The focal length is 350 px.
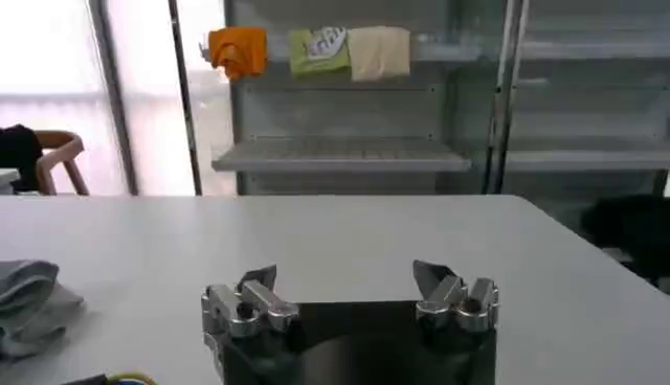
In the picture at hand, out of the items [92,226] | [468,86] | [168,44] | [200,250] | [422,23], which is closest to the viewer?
[200,250]

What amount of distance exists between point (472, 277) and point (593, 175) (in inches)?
59.47

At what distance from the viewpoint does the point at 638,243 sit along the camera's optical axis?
118.1cm

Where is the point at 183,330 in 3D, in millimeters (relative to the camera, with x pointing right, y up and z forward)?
(-148, -125, 328)

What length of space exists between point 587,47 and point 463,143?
0.478 meters

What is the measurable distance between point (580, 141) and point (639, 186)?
1.217 feet

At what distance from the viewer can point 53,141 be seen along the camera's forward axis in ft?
5.555

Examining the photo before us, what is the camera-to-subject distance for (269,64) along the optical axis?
112.5 centimetres

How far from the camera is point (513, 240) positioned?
50.2cm

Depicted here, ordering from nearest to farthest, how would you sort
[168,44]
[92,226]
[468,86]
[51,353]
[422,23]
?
[51,353] < [92,226] < [468,86] < [422,23] < [168,44]

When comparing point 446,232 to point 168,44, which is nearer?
point 446,232

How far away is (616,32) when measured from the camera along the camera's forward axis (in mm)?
1382

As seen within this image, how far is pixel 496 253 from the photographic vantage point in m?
0.465

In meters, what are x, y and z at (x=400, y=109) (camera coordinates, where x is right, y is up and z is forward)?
(0.266, 0.389, 1.503)

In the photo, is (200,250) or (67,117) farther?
(67,117)

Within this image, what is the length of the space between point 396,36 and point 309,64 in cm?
28.4

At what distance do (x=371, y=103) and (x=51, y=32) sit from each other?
64.13 inches

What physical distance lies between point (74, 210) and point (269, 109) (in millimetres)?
1011

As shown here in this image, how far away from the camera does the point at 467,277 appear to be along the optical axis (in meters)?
0.410

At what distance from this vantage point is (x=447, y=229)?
53.5cm

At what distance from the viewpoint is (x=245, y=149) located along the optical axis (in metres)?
1.361

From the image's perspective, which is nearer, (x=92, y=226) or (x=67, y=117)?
(x=92, y=226)

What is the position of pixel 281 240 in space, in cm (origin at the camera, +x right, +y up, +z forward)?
(-8.4, -5.9, 50.4)
